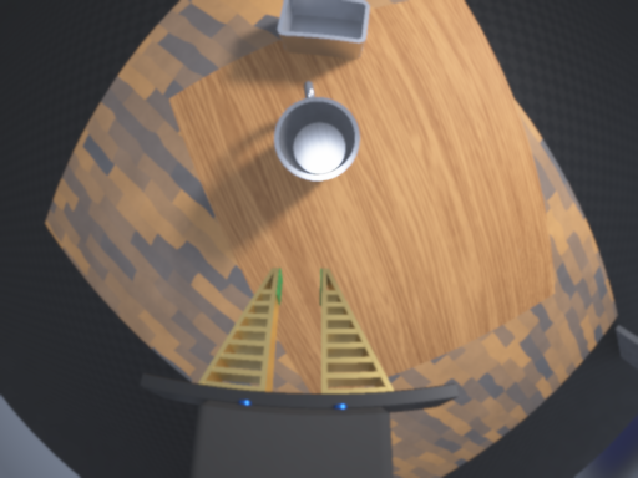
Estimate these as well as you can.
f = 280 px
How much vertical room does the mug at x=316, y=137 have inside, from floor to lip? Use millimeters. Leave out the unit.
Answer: 84
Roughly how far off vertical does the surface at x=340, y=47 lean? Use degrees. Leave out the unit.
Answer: 0
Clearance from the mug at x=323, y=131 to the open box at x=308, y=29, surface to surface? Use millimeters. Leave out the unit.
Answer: 58
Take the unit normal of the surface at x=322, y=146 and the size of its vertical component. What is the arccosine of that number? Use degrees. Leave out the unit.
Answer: 0
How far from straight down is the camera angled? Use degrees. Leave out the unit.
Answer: 12
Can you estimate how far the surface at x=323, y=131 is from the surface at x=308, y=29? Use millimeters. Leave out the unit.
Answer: 140
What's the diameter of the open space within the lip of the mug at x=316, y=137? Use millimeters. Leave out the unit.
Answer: 67
